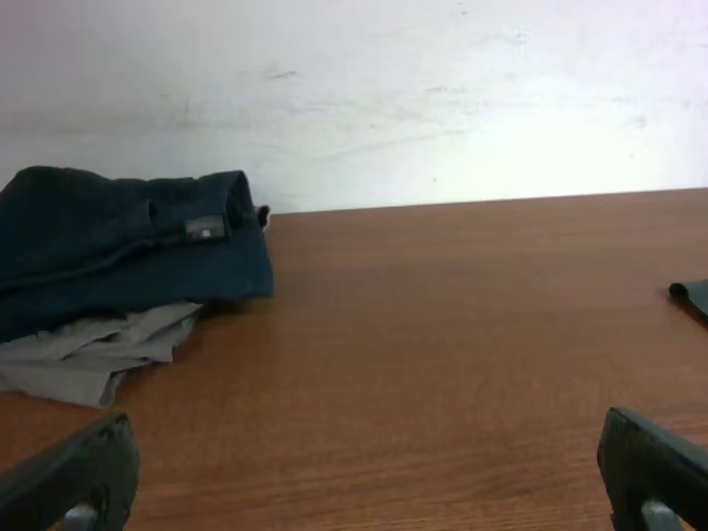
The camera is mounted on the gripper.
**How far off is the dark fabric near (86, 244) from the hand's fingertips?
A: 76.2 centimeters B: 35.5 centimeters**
B

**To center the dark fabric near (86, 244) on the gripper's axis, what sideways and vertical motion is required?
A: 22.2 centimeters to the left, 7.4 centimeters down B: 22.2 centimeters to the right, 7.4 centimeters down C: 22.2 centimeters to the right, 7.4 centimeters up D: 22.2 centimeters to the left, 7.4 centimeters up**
A

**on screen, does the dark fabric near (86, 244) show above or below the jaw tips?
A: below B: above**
B

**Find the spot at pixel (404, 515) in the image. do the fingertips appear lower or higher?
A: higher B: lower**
A

